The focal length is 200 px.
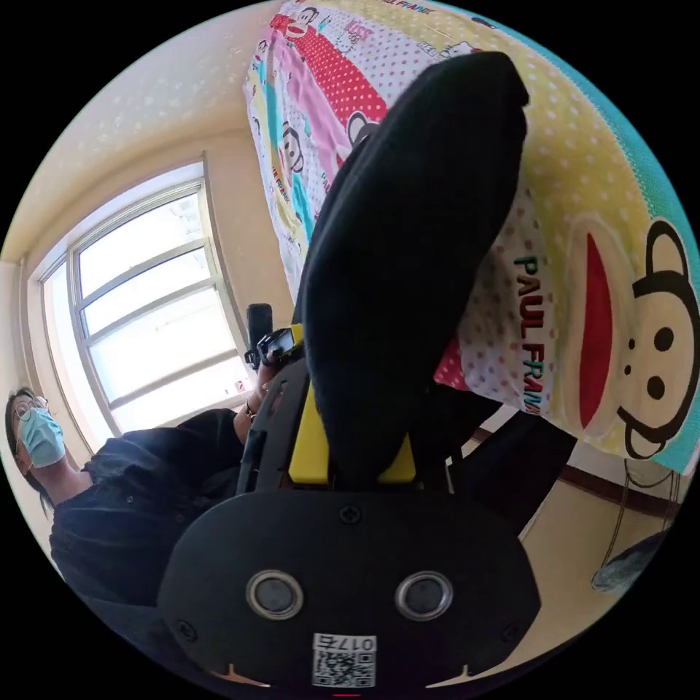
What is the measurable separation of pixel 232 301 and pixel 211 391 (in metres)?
0.713

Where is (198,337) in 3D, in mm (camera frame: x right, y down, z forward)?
(-1108, -146, 1247)

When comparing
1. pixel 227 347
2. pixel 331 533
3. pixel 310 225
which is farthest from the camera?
pixel 227 347

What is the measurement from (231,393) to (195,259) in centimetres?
105.5

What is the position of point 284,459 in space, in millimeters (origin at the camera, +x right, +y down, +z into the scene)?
(-23, 35, 63)

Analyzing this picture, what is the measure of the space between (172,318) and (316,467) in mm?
1694

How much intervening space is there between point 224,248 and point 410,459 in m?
1.506

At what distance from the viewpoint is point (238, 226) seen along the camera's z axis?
106.8cm

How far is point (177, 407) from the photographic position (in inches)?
48.31

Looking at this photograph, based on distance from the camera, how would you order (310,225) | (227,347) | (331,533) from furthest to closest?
(227,347), (310,225), (331,533)

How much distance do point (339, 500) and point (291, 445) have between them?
0.029 metres

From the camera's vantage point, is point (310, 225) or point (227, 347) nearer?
point (310, 225)

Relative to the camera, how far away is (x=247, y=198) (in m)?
1.034

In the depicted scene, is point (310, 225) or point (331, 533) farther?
point (310, 225)

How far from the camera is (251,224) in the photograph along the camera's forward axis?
43.35 inches

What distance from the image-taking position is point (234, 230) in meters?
1.064

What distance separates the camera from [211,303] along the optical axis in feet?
4.078

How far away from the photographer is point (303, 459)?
6.4cm

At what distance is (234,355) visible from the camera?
1370mm

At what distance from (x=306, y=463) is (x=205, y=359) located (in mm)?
1625

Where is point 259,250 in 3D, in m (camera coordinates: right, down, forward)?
(-0.602, -0.718, 1.175)

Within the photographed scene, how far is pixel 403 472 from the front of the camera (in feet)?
0.200

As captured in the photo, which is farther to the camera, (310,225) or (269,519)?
(310,225)
